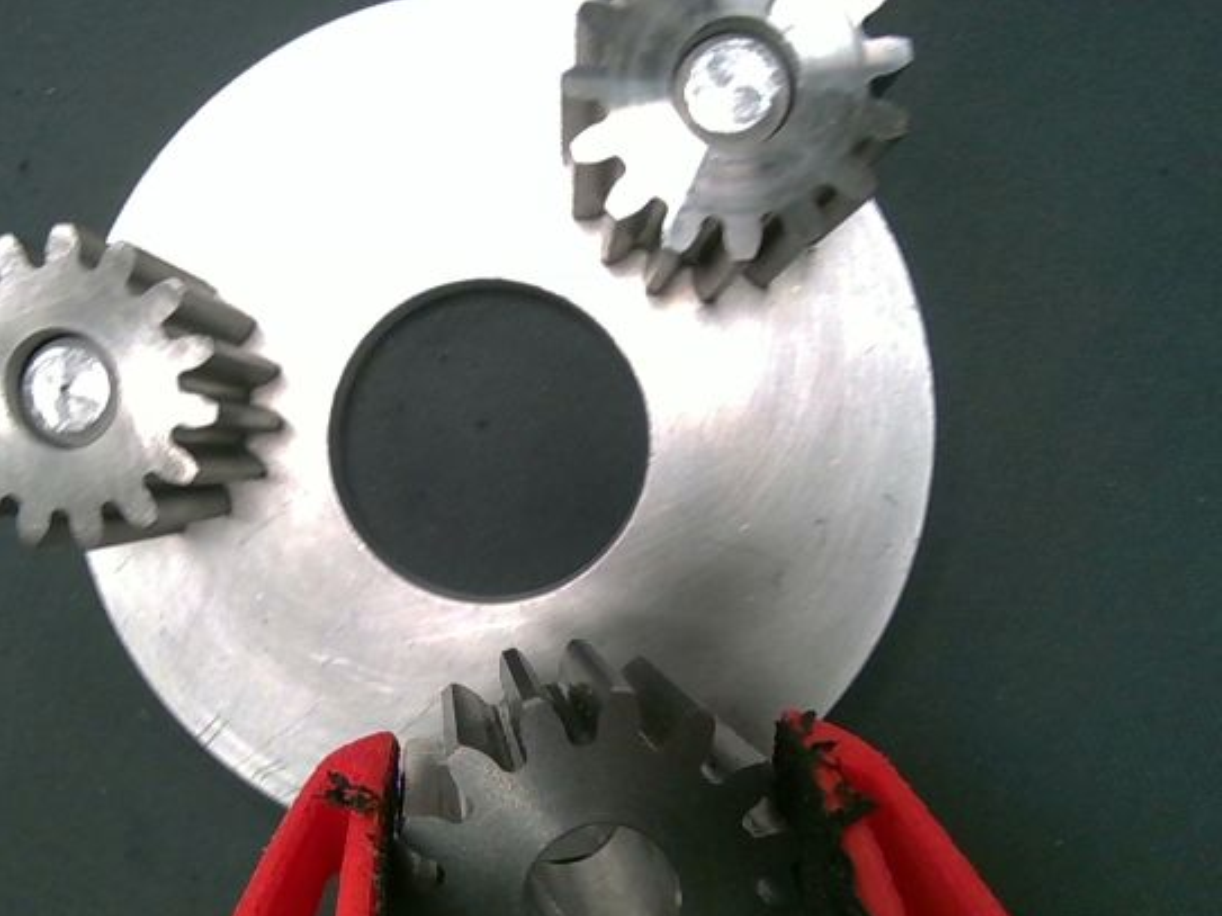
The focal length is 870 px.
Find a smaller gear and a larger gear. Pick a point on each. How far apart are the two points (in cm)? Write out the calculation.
Smaller gear: pixel (104, 374), depth ≈ 11.2 cm
Larger gear: pixel (595, 874), depth ≈ 9.6 cm
Difference in the image plane ≈ 8.5 cm
Depth difference = 11.2 - 9.6 = 1.6 cm
Straight-line distance = sqrt(difference in the image plane^2 + depth difference^2) = sqrt(8.5^2 + 1.6^2) = 8.6 cm
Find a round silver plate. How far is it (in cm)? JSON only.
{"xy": [379, 165], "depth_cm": 13.2}
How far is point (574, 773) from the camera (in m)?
0.085
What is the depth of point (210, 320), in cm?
12.0
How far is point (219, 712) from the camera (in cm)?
13.9
